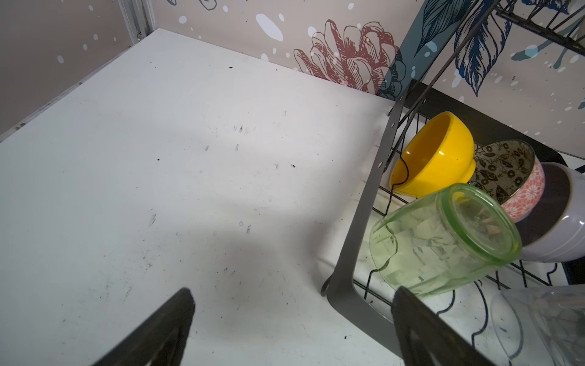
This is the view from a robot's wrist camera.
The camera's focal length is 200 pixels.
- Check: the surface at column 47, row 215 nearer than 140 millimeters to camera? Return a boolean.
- False
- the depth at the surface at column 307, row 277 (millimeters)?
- The surface at column 307, row 277 is at a depth of 217 millimeters.
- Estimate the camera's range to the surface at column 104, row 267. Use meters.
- Relative to the camera, the surface at column 104, row 267 sits at a depth of 0.183 meters.
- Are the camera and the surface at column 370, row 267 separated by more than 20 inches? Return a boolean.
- False
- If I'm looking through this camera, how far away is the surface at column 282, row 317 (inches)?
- The surface at column 282, row 317 has a depth from the camera of 7.6 inches.
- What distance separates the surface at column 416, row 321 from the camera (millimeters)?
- The distance between the lens and the surface at column 416, row 321 is 77 millimeters.
